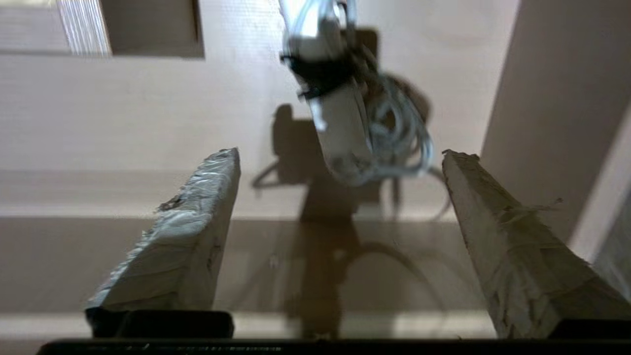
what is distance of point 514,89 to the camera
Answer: 27.0 centimeters
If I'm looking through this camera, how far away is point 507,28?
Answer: 26.5 centimeters
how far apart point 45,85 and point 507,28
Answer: 38.6 centimeters
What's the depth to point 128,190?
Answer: 30.2 centimeters
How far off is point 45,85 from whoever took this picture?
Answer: 25.8 centimeters
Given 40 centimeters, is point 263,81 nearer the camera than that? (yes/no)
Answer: yes
